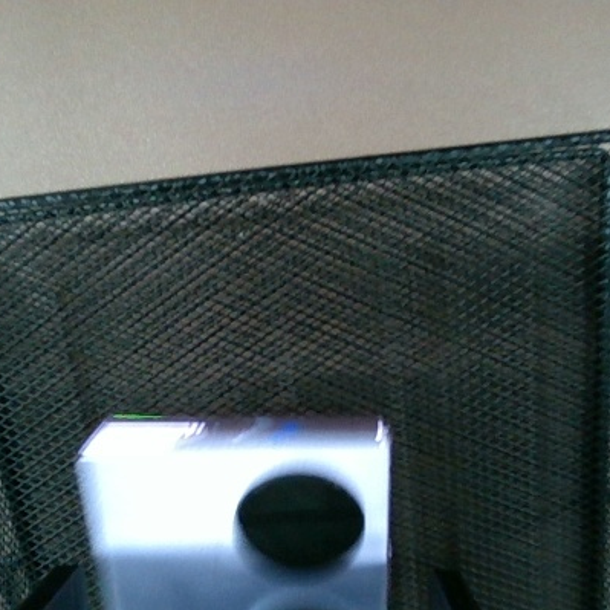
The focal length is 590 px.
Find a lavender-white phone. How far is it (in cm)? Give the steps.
Position in the image: (237, 564)
Opposite edges: (97, 569), (387, 569)
Apparent size = 387 - 97 = 290 px
Physical size ≈ 7.4 cm
Distance = focal length * physical size / apparent size = 590 * 7.4 / 290 = 15.1 cm
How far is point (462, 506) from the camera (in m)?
0.243
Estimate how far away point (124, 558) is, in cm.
15.0
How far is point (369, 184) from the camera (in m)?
0.211
